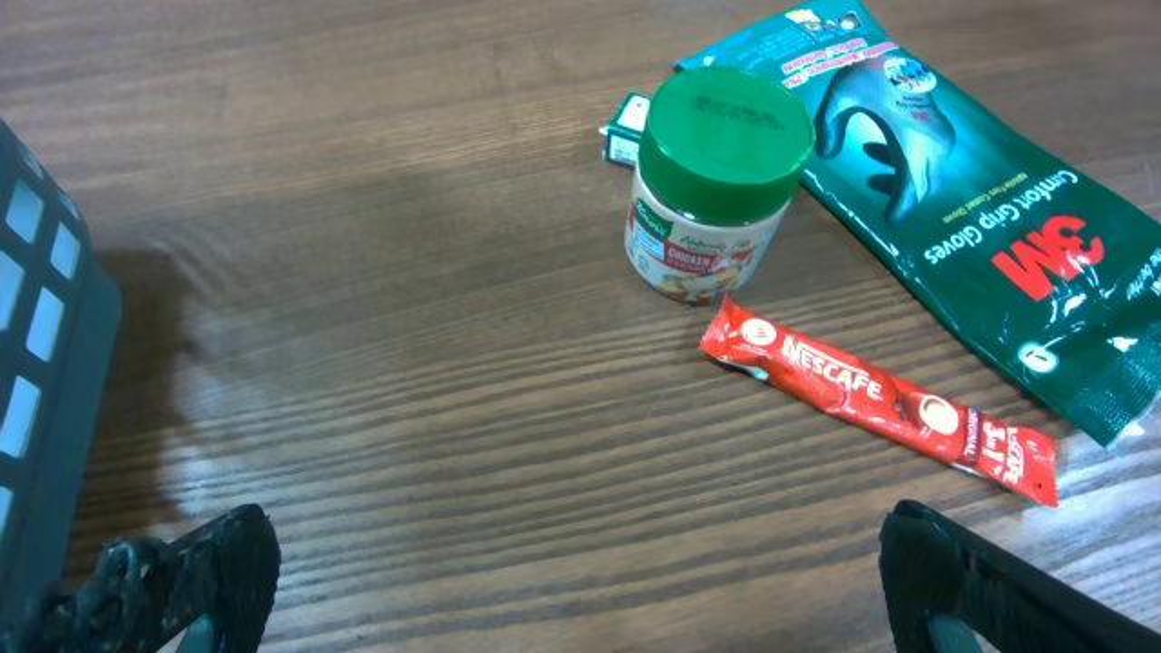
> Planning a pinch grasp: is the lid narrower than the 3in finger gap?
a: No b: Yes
b
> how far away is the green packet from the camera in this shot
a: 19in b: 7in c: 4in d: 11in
d
